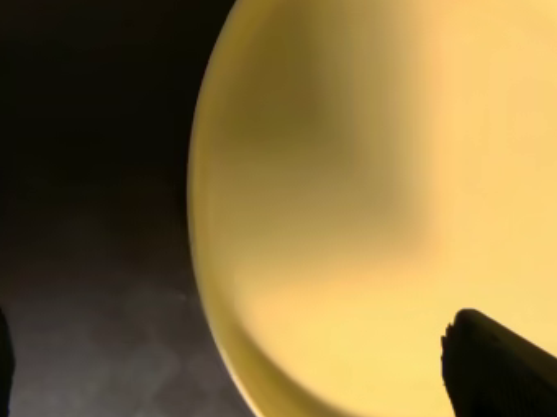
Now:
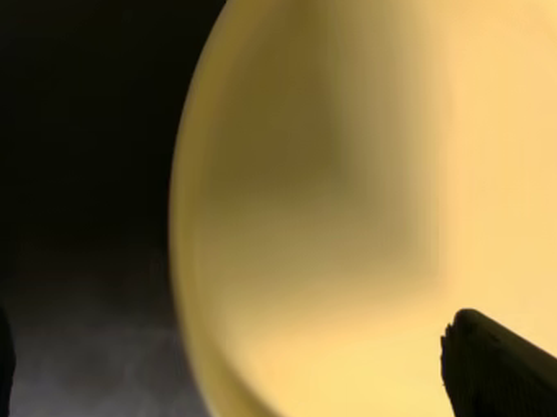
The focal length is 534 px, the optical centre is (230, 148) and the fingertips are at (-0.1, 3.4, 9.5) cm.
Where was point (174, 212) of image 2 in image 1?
[192, 172]
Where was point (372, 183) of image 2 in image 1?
[367, 157]
